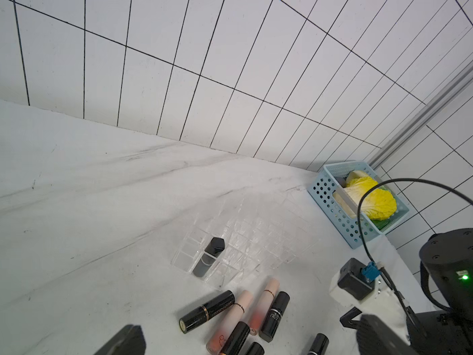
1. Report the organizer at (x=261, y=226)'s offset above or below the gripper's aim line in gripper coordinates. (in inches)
6.3 in down
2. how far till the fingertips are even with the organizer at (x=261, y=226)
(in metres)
~0.328 m
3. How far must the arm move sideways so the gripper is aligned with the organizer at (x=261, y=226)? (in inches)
1.9 in right
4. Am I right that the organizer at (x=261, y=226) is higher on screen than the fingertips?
yes
